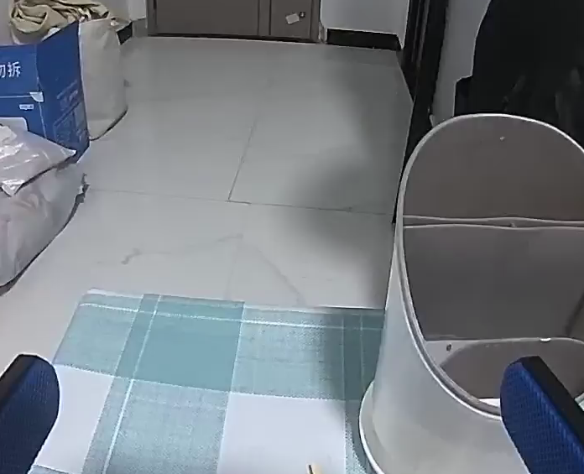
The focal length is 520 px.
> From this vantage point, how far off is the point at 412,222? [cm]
21 cm.
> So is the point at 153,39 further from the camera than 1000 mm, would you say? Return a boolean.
True
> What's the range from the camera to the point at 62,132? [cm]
123 cm.
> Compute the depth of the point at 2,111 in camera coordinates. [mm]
1117 mm.
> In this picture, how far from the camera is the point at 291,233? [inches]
45 in.
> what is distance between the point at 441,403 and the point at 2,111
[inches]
50 in.
